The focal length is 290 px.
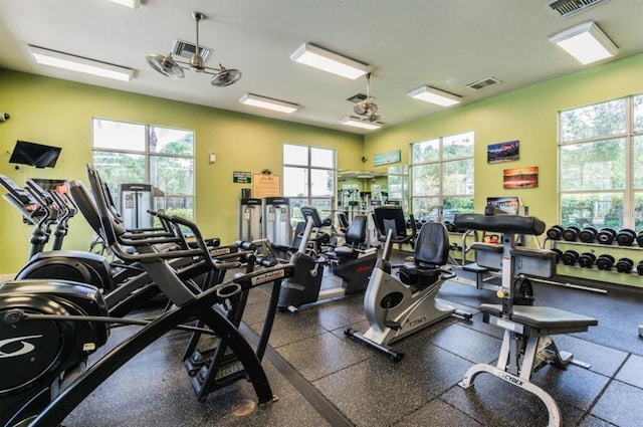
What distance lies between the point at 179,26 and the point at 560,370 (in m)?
5.45

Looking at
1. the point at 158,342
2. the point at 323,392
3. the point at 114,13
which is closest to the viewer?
the point at 323,392

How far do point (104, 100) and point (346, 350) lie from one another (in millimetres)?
6497

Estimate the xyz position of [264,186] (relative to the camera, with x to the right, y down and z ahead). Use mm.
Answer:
(-1513, -723, 7840)

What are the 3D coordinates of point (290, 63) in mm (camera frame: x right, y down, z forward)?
(-508, -2483, 4879)

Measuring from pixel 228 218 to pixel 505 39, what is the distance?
20.9 ft

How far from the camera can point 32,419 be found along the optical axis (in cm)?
149

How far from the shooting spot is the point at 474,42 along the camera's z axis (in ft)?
14.0

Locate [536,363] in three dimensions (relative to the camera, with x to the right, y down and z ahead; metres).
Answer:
(1.64, 1.14, 2.24)

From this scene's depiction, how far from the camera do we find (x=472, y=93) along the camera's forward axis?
6.31m

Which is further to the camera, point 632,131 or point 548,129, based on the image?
point 548,129

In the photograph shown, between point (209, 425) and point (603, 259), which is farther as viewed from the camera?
point (603, 259)

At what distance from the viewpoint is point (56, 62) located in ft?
15.2

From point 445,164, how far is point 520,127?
1827 millimetres

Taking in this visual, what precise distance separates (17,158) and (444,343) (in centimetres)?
692

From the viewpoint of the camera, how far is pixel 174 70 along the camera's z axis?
373 cm

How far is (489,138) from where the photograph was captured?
655 cm

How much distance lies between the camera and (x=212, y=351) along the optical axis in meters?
2.47

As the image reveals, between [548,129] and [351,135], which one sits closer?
[548,129]

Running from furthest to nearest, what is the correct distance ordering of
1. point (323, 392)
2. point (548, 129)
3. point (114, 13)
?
point (548, 129) → point (114, 13) → point (323, 392)

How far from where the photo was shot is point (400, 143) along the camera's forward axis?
28.0 feet

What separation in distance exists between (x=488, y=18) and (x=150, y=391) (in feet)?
17.2

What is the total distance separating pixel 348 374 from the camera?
2.35 m
